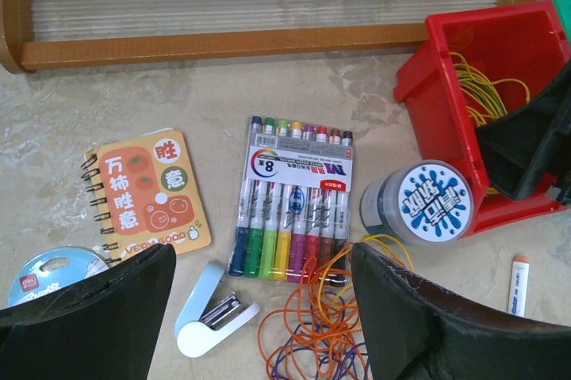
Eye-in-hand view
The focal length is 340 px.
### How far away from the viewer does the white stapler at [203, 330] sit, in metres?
About 0.257 metres

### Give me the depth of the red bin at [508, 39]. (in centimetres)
About 31.0 centimetres

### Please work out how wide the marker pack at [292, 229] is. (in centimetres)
About 9.6 centimetres

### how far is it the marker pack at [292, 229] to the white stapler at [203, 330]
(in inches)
About 4.2 inches

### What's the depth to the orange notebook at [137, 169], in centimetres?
About 28.2 centimetres

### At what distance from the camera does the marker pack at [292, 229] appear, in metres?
About 0.292 metres

